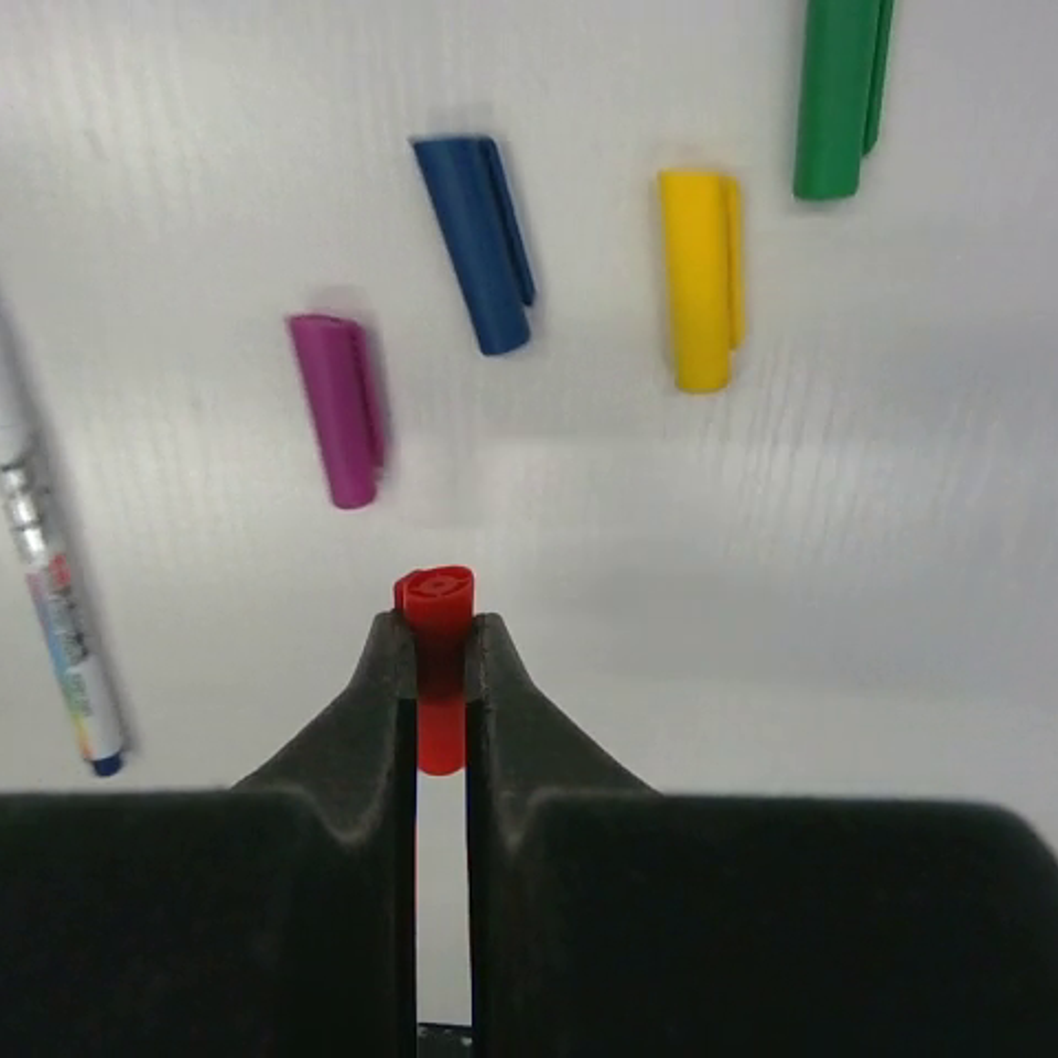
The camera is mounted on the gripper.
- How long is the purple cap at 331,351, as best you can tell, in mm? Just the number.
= 41
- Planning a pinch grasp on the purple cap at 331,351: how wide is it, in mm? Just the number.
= 15
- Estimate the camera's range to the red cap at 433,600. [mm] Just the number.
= 136
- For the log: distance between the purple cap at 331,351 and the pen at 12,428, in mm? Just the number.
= 75
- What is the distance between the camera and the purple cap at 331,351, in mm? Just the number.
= 172
